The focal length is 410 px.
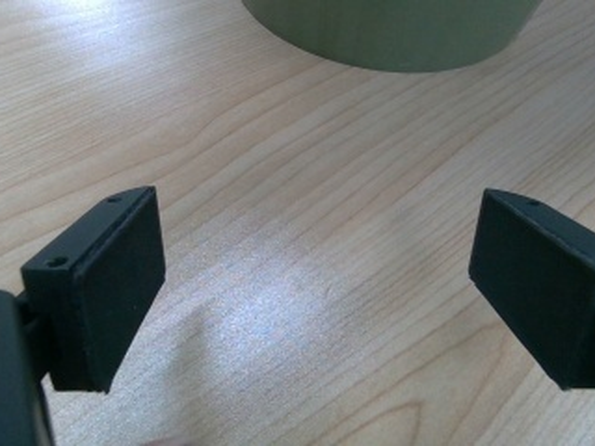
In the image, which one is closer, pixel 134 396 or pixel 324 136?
pixel 134 396

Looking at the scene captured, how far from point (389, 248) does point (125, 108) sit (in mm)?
122

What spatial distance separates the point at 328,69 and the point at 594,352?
0.153 metres

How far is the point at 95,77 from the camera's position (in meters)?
0.176

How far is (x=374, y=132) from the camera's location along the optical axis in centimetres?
16.8

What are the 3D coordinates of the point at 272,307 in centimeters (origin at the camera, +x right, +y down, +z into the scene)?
(-0.8, 2.7, 12.8)

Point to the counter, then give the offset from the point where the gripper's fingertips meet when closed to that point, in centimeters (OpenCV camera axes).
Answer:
[302, 231], offset (-0.3, 0.8, 3.5)

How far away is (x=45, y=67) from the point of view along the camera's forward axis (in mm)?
178

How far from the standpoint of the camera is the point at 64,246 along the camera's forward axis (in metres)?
0.072

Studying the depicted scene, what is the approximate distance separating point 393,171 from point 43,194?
0.131 m

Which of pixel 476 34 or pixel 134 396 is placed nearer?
pixel 134 396

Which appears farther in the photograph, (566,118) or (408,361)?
(566,118)

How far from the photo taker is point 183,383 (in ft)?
0.378

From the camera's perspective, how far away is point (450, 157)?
0.538 ft

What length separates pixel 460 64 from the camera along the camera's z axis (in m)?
0.190

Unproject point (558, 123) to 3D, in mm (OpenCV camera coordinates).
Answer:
(115, -44, 177)

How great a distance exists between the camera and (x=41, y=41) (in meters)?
0.187

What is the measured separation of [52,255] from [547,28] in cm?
25.2
